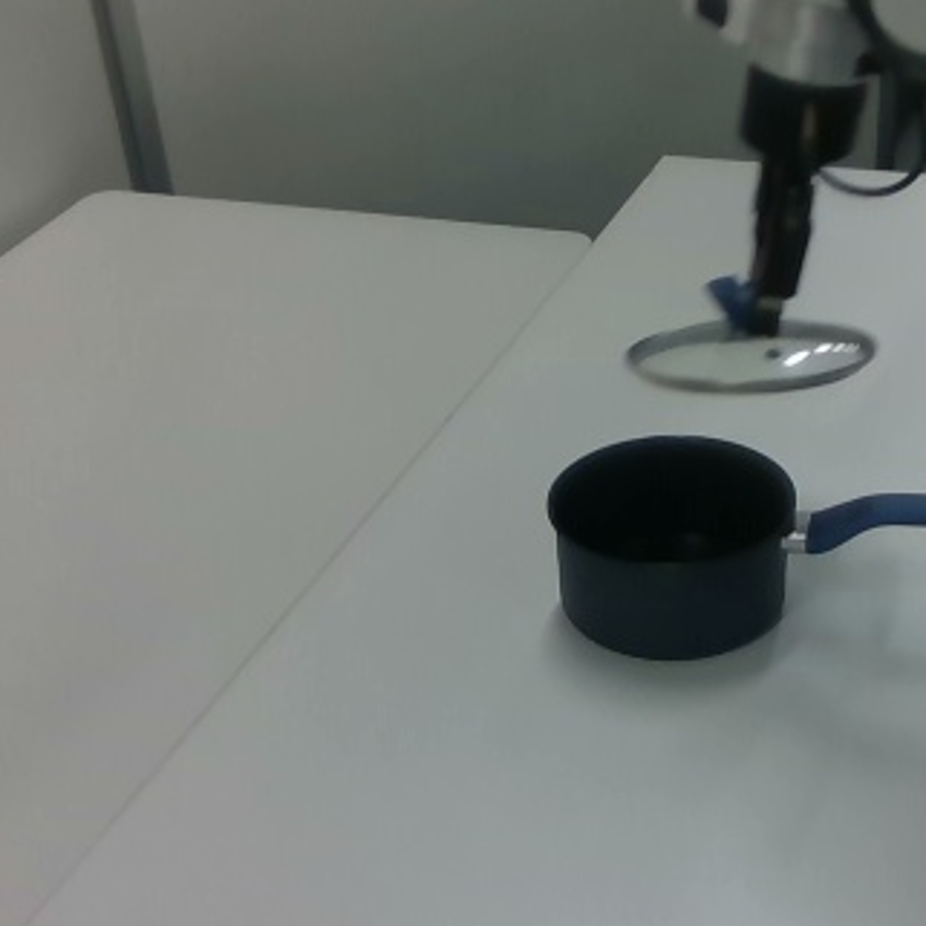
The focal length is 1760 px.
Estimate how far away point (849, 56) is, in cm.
103.0
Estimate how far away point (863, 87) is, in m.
1.072
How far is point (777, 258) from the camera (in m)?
1.095
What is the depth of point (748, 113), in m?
1.084
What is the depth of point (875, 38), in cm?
93.2
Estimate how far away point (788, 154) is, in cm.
107.7
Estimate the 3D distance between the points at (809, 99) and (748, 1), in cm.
7.2
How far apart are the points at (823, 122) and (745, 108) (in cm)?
5.3
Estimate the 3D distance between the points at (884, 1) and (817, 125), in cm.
16.2
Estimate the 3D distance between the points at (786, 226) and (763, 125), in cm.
6.3
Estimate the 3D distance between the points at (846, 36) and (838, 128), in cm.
6.3
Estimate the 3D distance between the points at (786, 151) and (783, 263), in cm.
6.8
